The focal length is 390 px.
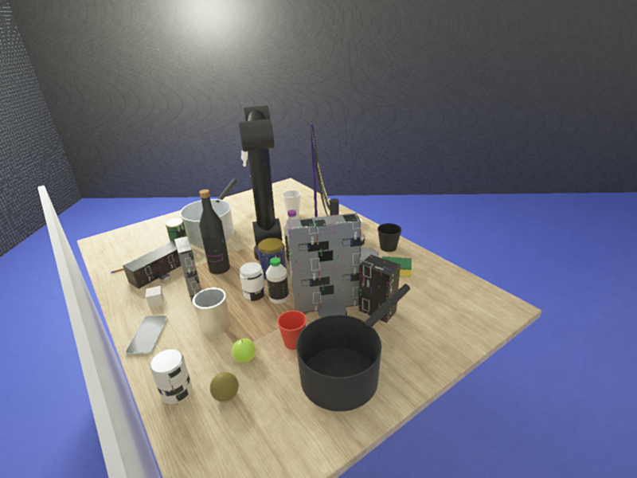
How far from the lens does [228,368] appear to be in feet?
3.30

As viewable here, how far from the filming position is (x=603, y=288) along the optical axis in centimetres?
237.5

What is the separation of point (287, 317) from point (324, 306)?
133 millimetres

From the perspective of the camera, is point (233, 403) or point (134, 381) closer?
point (233, 403)

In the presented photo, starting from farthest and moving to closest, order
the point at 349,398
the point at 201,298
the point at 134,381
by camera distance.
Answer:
1. the point at 201,298
2. the point at 134,381
3. the point at 349,398

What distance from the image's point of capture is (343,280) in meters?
1.14

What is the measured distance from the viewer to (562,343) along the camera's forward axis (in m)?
2.01

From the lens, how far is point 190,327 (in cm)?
114.2

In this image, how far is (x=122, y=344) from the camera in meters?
1.09

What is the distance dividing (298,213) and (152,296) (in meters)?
0.72

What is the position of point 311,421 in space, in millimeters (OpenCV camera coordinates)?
(-15, 407, 866)

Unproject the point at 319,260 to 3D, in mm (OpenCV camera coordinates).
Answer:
(3, 59, 1090)

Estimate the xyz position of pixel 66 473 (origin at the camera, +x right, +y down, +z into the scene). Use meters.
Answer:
(-0.991, 0.922, 1.527)

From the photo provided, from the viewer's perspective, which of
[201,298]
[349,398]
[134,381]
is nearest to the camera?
[349,398]

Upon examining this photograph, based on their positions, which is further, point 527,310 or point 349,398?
point 527,310

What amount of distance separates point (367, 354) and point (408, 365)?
10.8 centimetres

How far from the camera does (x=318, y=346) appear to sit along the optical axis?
1025 mm

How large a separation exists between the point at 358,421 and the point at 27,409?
1.74 meters

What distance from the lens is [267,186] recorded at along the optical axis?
1281 mm

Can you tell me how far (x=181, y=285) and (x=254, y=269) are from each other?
12.00 inches

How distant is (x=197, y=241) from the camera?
153.4cm

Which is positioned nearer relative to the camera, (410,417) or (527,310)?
(410,417)

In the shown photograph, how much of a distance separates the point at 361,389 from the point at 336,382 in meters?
0.07
